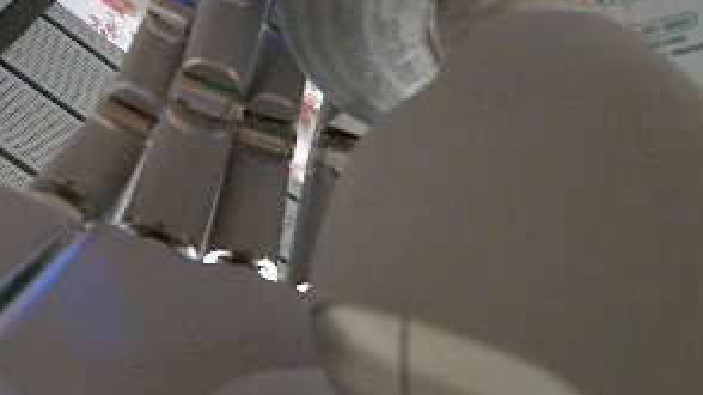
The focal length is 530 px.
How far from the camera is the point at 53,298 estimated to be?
0.057 m

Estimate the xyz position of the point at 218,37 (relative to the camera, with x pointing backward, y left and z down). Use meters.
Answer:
(-0.114, 0.030, -0.034)

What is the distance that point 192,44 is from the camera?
116 millimetres

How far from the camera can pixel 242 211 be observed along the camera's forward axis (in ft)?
0.387

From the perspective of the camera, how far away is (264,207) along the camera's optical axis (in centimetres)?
12.0

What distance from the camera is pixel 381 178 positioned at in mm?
63

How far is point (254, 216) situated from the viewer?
0.390 ft

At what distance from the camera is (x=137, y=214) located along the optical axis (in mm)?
100

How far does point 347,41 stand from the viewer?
0.098 meters

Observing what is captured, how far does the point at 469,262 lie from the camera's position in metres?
0.055

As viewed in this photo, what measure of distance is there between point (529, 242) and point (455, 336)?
0.43 inches

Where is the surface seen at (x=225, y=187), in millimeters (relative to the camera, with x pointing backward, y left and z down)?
(-118, 29, -2)

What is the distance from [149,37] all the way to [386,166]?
8.2 centimetres

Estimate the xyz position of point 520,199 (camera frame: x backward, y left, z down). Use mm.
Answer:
(-56, -16, 0)
